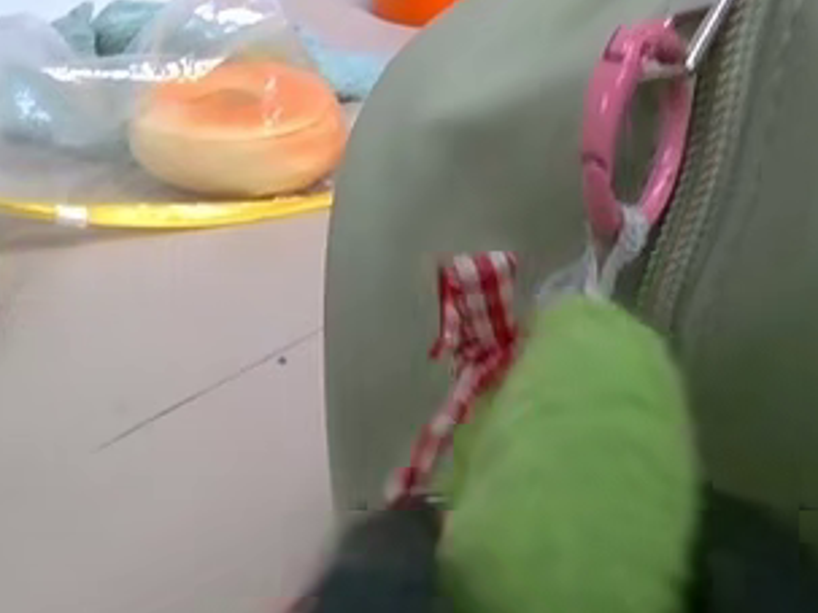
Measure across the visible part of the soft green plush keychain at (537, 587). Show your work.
Real size ≈ 1.7 cm
Endpoints: (444, 580), (683, 600)
Apparent size = √((683 − 444)² + (600 − 580)²) = 240 px
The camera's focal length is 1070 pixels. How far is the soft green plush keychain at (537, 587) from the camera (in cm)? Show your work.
Distance from the camera = focal length × real size / apparent size = 1070 × 1.7 / 240 = 7.6 cm
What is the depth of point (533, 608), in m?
0.07
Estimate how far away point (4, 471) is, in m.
0.30
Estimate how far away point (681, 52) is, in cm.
10.5
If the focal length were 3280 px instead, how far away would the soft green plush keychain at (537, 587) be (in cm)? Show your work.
Distance from the camera = focal length × real size / apparent size = 3280 × 1.7 / 240 = 23.2 cm
